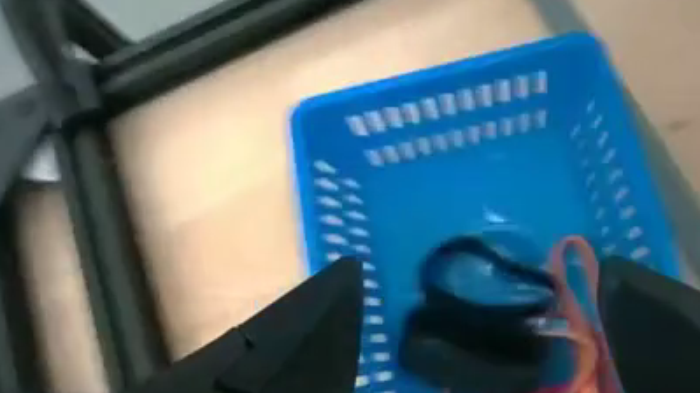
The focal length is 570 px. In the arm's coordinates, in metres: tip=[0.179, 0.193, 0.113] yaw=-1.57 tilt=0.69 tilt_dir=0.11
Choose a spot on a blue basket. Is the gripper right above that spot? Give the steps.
Blue basket: pixel (479, 144)
Where the gripper would land: (485, 320)
Gap right in the picture ≈ 0.000 m
Gap up in the picture ≈ 0.072 m
Picture right, in the arm's axes = (cos(yaw), sin(yaw)) = (cos(-1.57), sin(-1.57)) = (0.001, -1.000)
Picture up, in the arm's axes = (-sin(yaw), cos(yaw)) = (1.000, 0.001)
Move = gap right × picture right + gap up × picture up = 0.000 × (0.001, -1.000) + 0.072 × (1.000, 0.001) = (0.072, 0.000) m
Goal = tip + move = (0.179, 0.193) + (0.072, 0.000) = (0.251, 0.193) m
Distance to move = √(0.072² + 0.000²) = 0.072 m
Lined up (within 0.02 m)? 0.072 ≥ 0.02, so no
